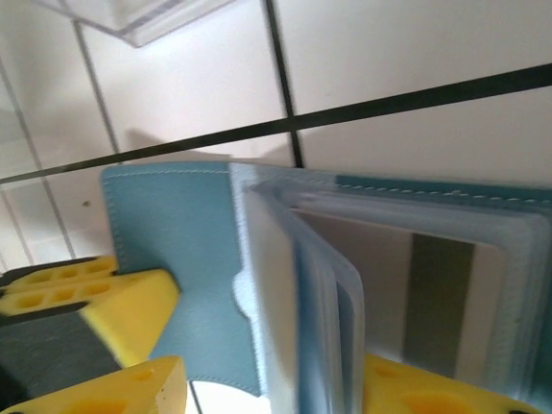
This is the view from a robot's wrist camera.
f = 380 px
To line up with the pale credit card seen at <380, 279>, the gripper must shift right.
For the fingertips to be even with the pale credit card seen at <380, 279>, the arm must advance 1.1 centimeters.
Measured in the wrist cam image, the pale credit card seen at <380, 279>'s vertical distance from the end effector's aim line is 2.1 centimeters up.
